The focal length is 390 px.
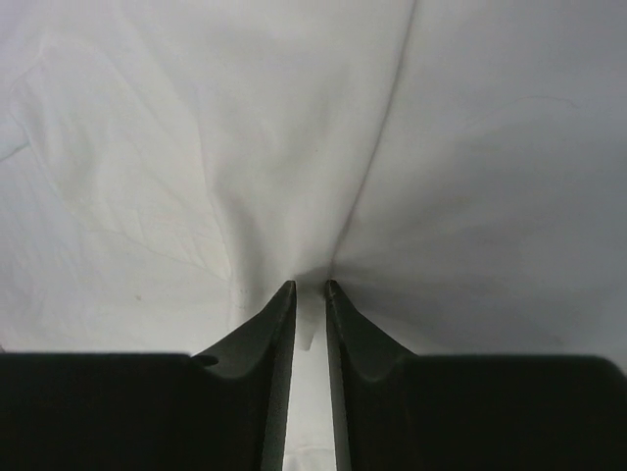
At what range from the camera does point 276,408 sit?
3.07 inches

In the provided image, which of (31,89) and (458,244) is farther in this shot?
(31,89)

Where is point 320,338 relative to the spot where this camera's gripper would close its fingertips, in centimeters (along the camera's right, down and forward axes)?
(0.4, 2.3, 1.6)

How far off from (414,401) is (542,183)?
8.6 cm

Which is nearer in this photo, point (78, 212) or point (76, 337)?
point (78, 212)

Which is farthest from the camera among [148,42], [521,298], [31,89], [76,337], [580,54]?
[76,337]

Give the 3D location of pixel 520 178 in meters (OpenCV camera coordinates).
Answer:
(0.053, -0.016, 0.099)

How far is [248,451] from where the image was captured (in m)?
0.060

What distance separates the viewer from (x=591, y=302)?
0.342 ft

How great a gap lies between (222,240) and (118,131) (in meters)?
0.072

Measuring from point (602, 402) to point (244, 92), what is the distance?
131 millimetres

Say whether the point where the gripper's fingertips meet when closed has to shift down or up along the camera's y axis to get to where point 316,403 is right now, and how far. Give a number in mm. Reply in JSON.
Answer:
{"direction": "down", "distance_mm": 59}

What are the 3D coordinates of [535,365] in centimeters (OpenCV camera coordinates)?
(1.9, 1.1, 3.3)

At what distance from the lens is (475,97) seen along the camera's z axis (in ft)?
0.320

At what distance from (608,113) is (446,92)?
0.036 metres

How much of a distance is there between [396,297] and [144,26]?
141 mm

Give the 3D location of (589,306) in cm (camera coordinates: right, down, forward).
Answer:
(7.6, 1.8, 10.5)

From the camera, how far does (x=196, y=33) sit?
137mm

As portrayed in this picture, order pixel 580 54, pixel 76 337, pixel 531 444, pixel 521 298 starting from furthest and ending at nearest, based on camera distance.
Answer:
pixel 76 337 → pixel 521 298 → pixel 580 54 → pixel 531 444

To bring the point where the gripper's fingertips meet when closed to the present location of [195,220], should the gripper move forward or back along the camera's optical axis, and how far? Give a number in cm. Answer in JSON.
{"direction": "forward", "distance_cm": 2.0}

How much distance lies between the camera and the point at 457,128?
0.100 meters

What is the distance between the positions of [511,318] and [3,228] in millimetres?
371

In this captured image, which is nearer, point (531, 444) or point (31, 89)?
point (531, 444)

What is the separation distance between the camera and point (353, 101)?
11.2 cm

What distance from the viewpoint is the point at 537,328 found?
115mm

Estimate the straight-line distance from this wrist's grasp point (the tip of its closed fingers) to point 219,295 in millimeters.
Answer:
57

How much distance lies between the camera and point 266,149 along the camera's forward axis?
136 millimetres
